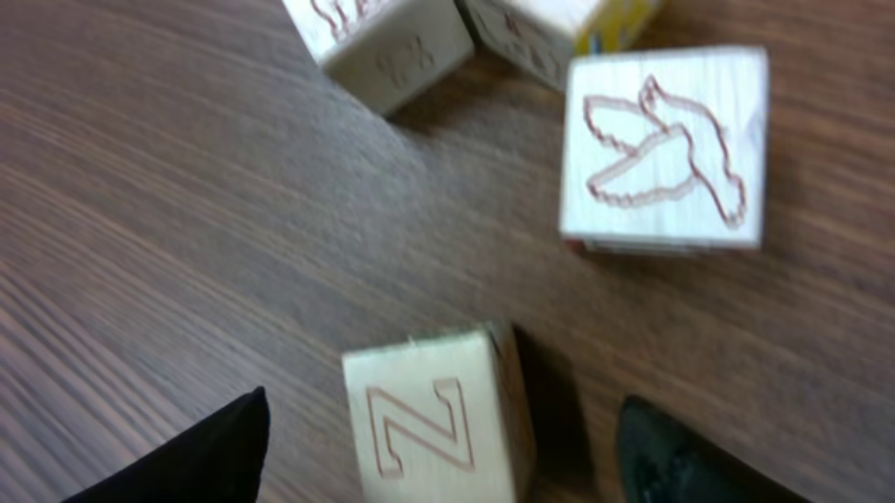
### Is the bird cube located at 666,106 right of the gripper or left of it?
right

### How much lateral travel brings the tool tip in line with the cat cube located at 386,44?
0.5in to the left

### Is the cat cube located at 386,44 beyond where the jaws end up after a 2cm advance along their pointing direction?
yes

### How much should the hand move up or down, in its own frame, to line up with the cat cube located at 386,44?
2.8in up

